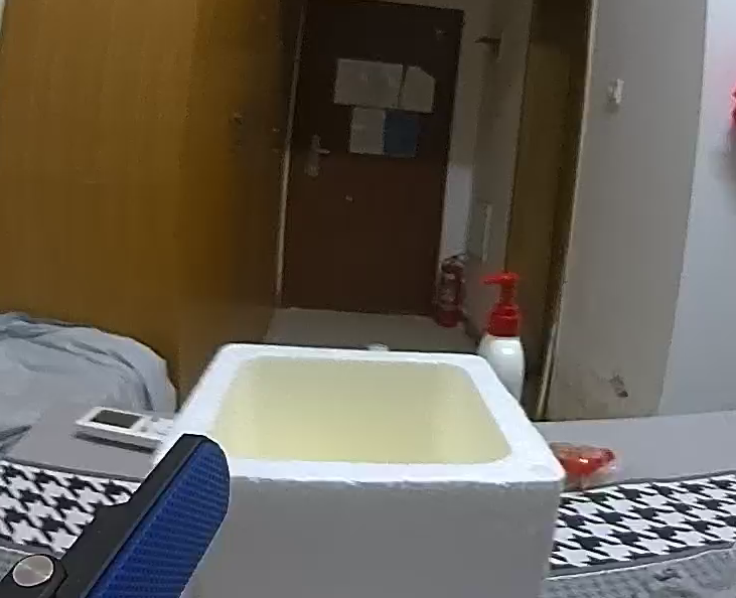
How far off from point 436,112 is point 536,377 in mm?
1954

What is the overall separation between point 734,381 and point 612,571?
1.383m

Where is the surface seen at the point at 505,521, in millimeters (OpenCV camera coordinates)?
(56, 96, 247)

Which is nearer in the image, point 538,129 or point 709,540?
point 709,540

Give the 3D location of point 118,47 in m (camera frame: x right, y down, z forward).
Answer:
(-0.647, -0.600, 1.370)

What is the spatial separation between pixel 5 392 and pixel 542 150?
2526 mm

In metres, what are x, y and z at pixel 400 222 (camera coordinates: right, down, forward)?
(0.209, -0.498, 4.061)

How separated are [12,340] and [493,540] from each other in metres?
1.515

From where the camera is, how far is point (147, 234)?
58.23 inches

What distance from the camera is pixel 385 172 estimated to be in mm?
3982

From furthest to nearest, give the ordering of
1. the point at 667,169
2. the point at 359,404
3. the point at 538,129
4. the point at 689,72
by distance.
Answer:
the point at 538,129, the point at 667,169, the point at 689,72, the point at 359,404

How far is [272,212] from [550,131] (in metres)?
1.585

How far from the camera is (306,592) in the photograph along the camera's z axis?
0.251 meters

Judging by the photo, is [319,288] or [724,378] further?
[319,288]

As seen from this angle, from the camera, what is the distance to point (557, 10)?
2630mm

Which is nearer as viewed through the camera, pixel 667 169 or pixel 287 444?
pixel 287 444

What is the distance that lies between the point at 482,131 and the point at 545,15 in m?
1.093

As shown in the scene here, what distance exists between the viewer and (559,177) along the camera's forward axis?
2723mm

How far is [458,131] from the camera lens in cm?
393.1

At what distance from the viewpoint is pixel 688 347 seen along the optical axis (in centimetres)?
148.7

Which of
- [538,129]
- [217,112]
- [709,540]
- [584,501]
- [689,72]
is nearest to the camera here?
[709,540]

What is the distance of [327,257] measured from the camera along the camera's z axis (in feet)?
13.421

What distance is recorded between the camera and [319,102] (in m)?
3.867
